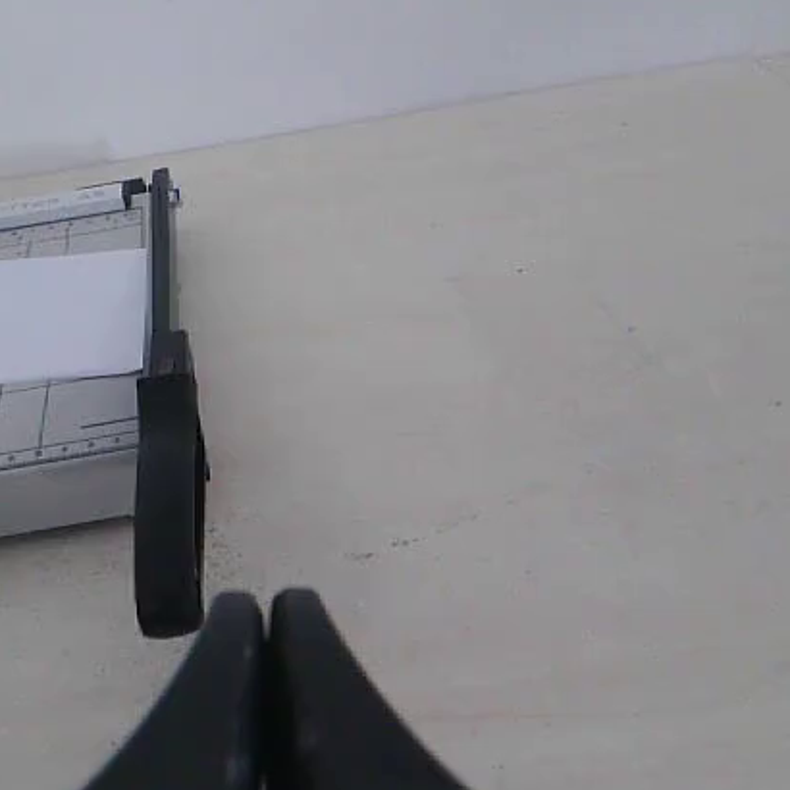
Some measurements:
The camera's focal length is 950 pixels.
Cropping away the half of the image with the blade handle near (168, 505), which half would be kept, right or left? -> right
If the camera pans right, will the blade handle near (168, 505) drift toward the middle of the frame? -> no
